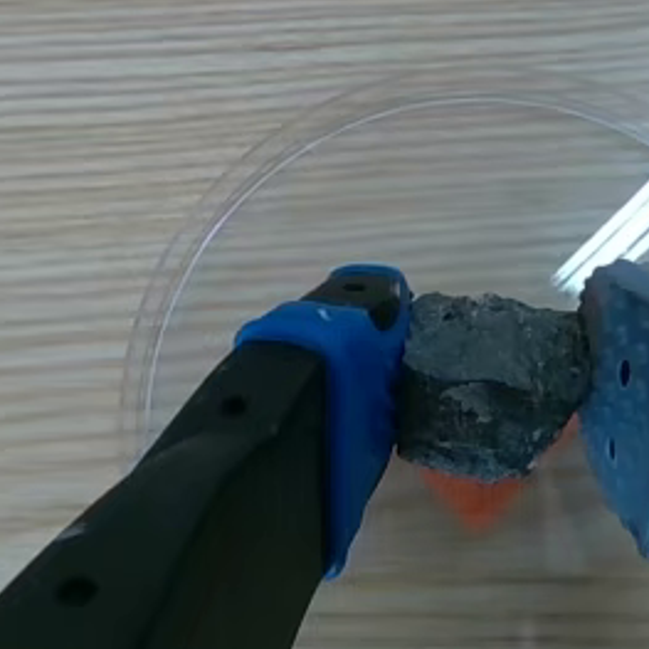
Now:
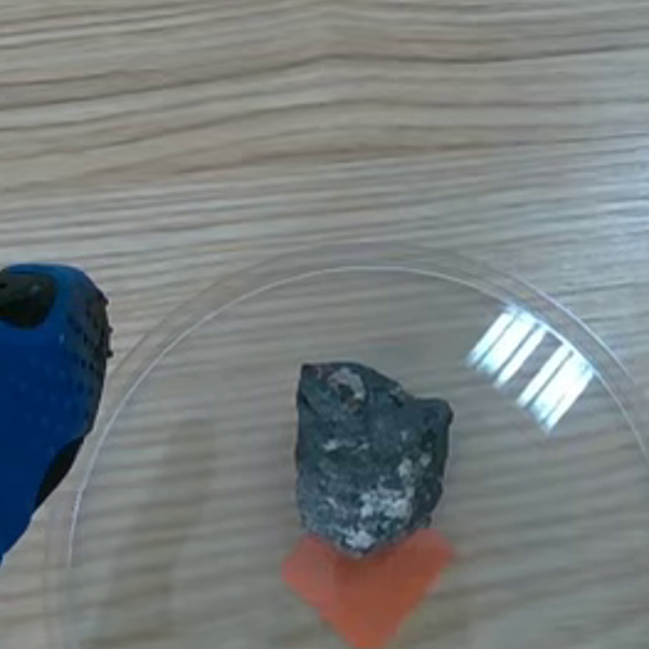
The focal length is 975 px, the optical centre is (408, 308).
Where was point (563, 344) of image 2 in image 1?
out of view
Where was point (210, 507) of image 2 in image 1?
hidden
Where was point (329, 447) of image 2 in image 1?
moved
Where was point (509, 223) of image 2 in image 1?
out of view
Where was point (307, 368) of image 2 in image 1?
moved
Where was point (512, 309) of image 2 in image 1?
out of view
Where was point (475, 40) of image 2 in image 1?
out of view
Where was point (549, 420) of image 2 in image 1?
out of view
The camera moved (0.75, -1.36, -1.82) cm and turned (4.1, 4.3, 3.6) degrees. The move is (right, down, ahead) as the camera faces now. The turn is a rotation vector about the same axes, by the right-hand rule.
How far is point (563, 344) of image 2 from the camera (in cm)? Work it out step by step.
In image 1: out of view, so can't triangulate
Estimated depth: about 16.0 cm
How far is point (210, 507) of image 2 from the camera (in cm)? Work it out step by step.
In image 1: hidden, so can't triangulate
Estimated depth: about 15.1 cm
